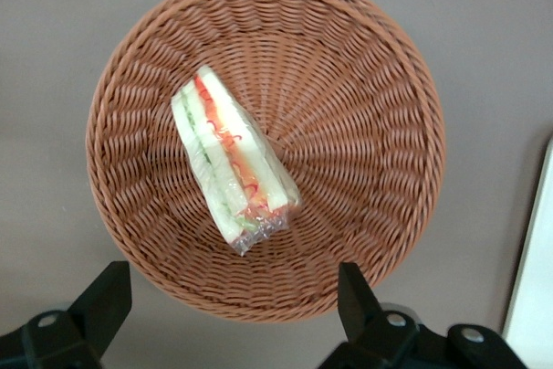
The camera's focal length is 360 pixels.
Is the separation between the sandwich at <229, 154> and the tool tip below 200 mm? Reply YES or NO.
YES
Is the separation between the basket at <371, 113> and the tool tip below 300 mm? Reply YES or NO.
YES
